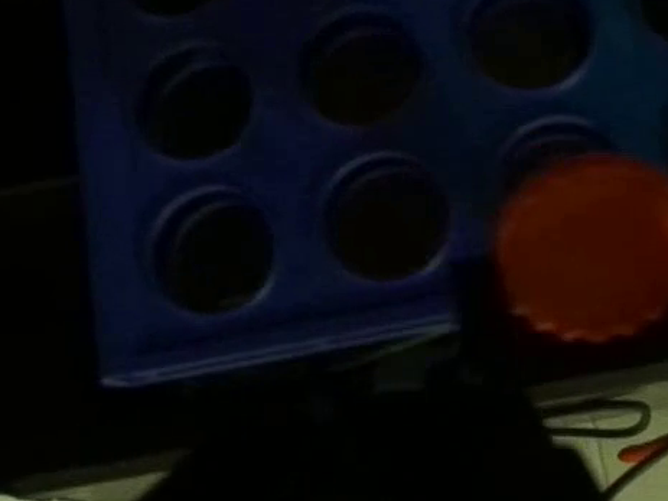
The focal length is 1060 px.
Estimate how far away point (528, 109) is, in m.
0.210
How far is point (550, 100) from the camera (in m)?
0.209
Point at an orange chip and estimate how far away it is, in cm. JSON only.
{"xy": [598, 243], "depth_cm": 15.3}
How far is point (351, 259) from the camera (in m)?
0.213
